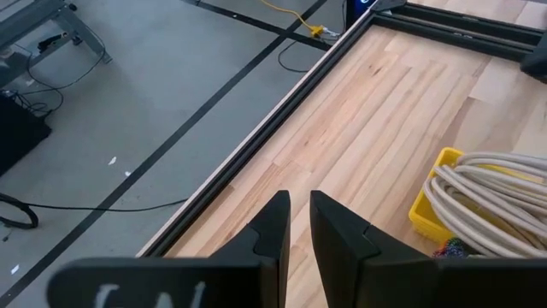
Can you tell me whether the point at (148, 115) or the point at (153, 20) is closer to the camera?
the point at (148, 115)

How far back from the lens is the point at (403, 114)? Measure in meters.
approximately 0.49 m

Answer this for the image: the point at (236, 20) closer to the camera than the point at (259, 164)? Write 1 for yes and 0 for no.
0

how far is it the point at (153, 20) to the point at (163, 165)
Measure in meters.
approximately 1.71 m

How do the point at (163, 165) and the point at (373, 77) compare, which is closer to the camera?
the point at (373, 77)

